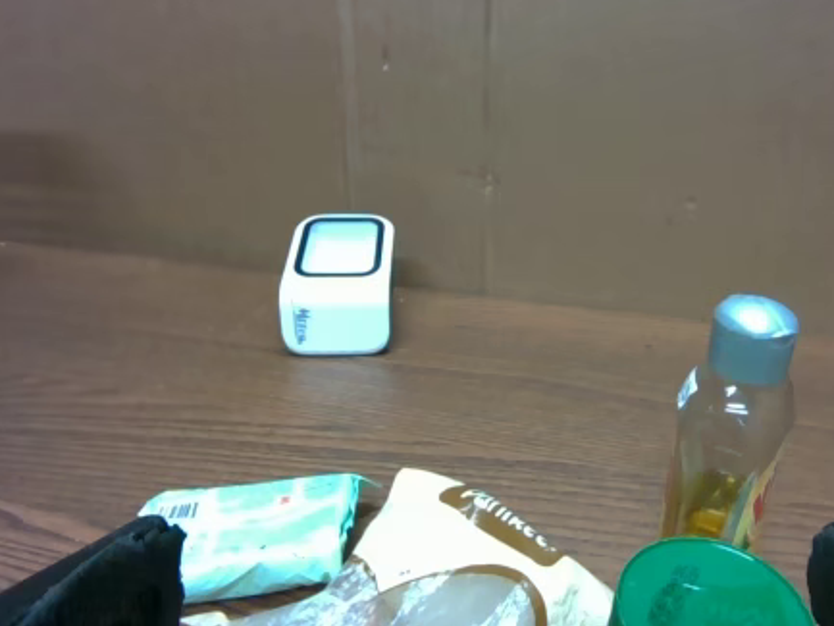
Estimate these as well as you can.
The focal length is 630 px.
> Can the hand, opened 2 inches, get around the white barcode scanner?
no
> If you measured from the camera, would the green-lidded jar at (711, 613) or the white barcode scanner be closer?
the green-lidded jar
